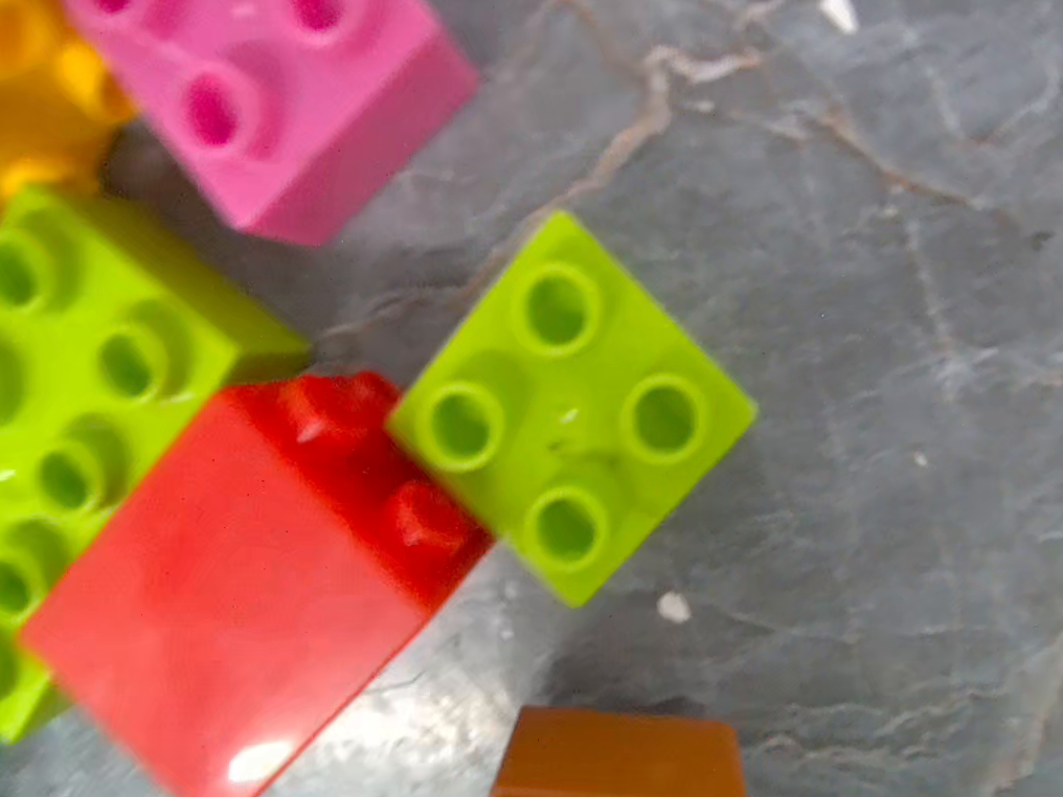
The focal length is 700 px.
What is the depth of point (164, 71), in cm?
8.0
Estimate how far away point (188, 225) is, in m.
0.103
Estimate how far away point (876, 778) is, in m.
0.107
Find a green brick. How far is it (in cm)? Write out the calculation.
Pixel: (571, 414)
Edge pixels: (469, 315), (674, 507)
Size in the image = sqrt((674 - 469)**2 + (507 - 315)**2) = 281 px
Actual size ~ 3.1 cm
Depth = focal length * actual size / size in the image = 700 * 3.1 / 281 = 7.7 cm
